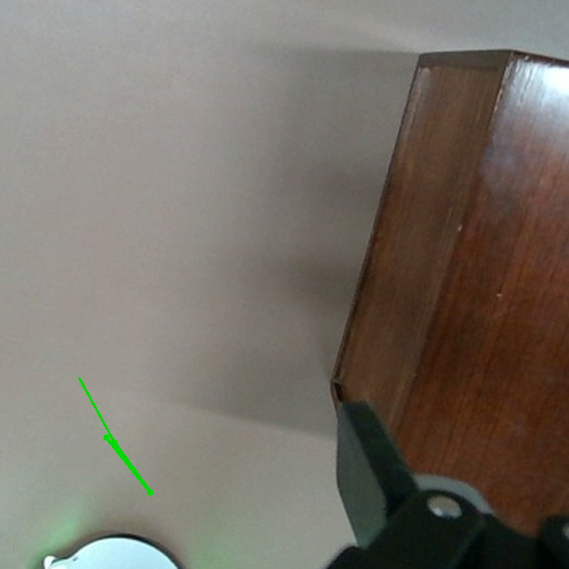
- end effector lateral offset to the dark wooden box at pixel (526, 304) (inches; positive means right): +8.9
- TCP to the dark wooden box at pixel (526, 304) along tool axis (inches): 9.4
